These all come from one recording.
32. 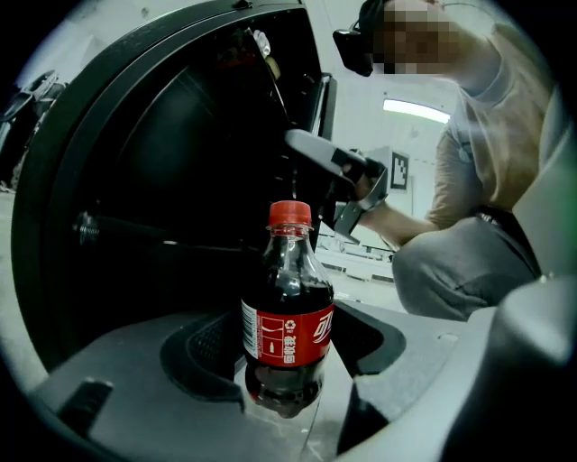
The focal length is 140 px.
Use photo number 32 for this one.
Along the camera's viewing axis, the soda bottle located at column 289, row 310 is 2.4 inches out.
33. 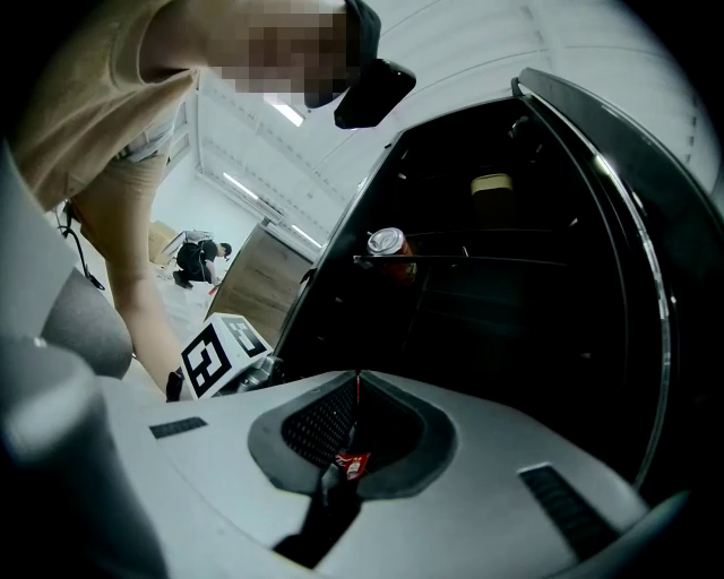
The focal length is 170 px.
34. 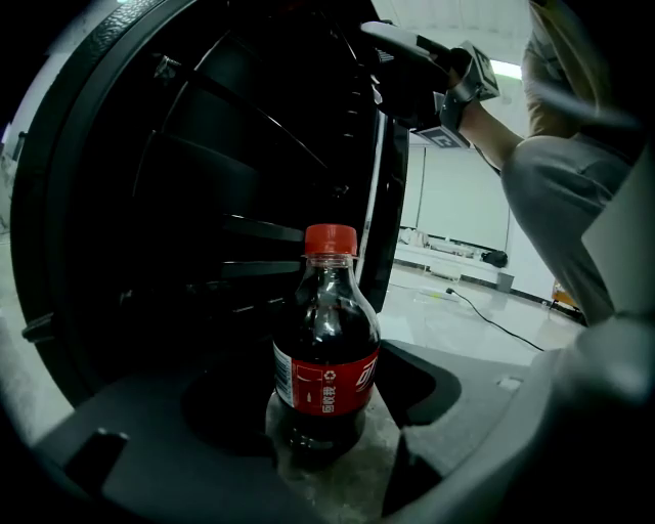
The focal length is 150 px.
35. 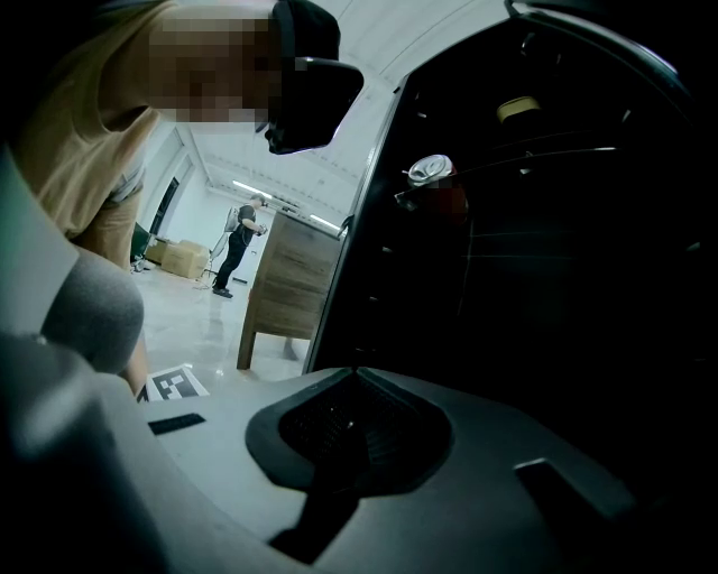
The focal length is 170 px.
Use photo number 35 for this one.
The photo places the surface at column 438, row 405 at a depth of 2.3 inches.
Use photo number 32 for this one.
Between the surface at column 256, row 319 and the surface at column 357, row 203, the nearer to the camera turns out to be the surface at column 256, row 319.
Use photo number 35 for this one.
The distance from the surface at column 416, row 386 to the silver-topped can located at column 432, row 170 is 8.5 inches.
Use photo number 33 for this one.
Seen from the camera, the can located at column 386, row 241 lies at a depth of 8.7 inches.
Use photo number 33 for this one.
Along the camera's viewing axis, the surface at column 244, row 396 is 2.5 inches out.
